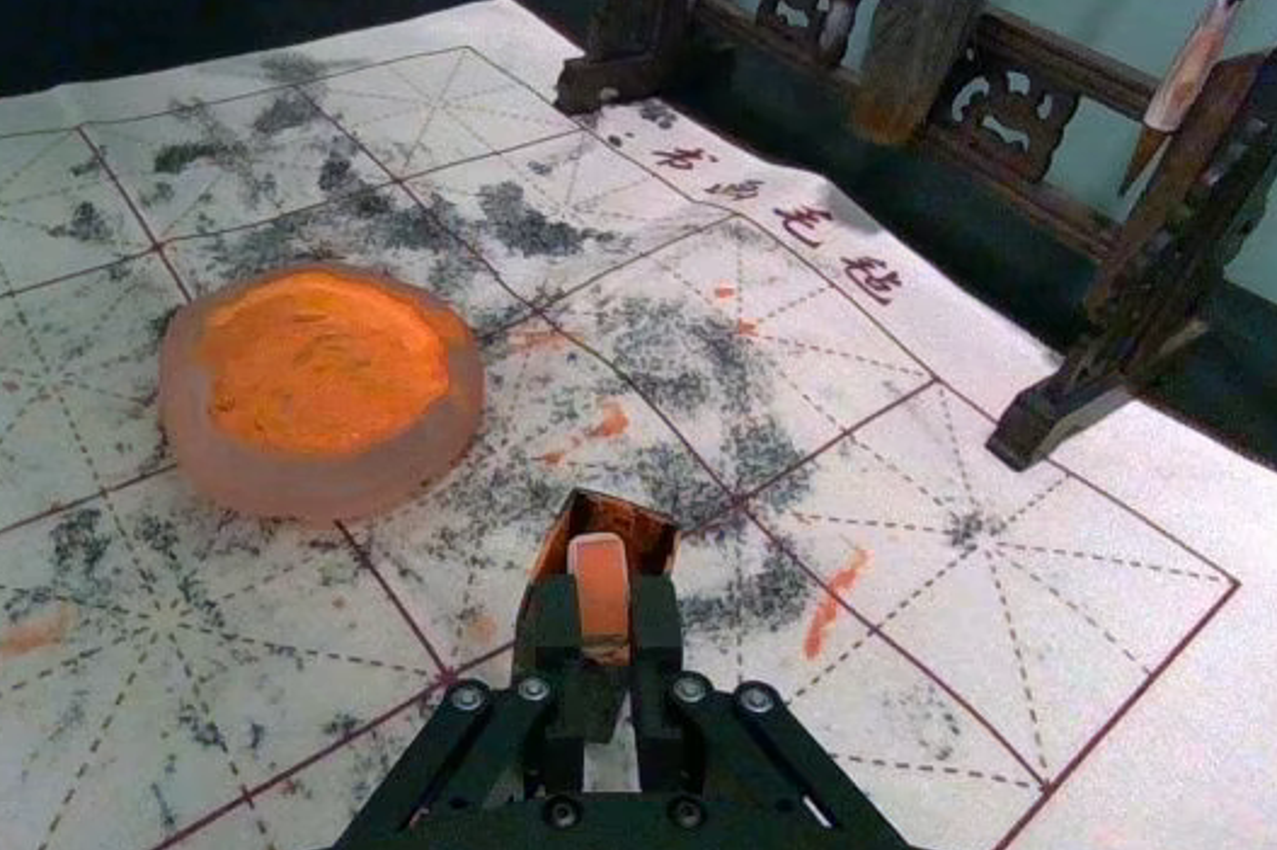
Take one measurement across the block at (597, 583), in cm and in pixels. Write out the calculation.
Real span ≈ 2.0 cm
Edge pixels: (597, 533), (597, 659)
Span in pixels = 659 − 533 = 126 px
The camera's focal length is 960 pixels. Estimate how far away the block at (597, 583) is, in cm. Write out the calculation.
Depth = focal length × real span / span in pixels = 960 × 2.0 / 126 = 15.2 cm
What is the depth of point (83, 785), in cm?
19.8
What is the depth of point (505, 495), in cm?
26.8
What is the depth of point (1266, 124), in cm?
25.1
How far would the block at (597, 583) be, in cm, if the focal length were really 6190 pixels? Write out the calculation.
Depth = focal length × real span / span in pixels = 6190 × 2.0 / 126 = 98.3 cm
